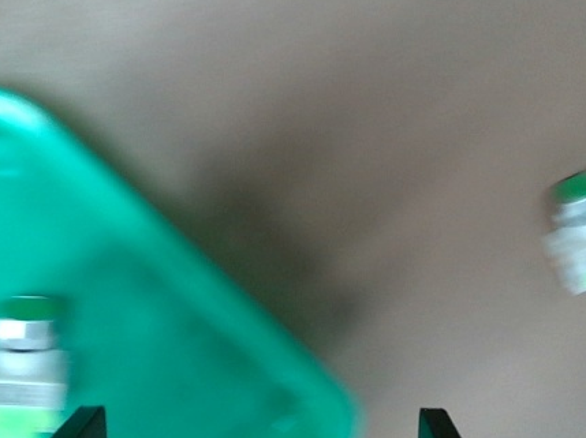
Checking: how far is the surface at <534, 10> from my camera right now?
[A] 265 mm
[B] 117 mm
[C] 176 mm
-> A
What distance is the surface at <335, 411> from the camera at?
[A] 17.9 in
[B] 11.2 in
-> B
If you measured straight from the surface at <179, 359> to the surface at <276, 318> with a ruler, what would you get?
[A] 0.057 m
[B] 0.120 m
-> A
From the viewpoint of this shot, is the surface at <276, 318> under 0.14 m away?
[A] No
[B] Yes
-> A
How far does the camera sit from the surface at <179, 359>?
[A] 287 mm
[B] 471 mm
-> A
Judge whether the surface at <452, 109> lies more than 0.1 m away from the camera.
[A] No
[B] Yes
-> B
